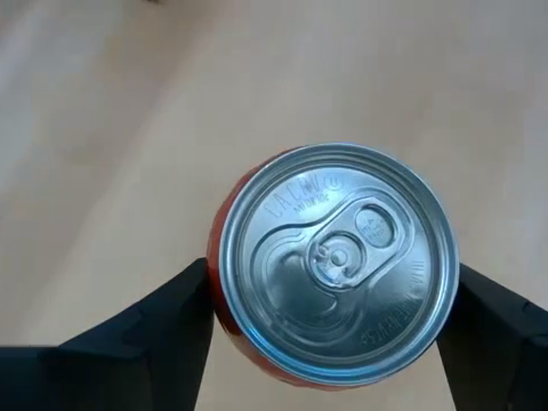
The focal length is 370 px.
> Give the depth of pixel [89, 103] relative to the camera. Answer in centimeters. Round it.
20 centimeters
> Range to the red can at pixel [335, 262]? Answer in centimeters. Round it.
8 centimeters
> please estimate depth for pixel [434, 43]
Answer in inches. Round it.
9 inches
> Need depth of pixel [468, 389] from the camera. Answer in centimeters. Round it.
8 centimeters
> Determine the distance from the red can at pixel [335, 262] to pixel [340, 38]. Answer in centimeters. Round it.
18 centimeters
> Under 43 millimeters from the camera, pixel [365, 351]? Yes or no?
No
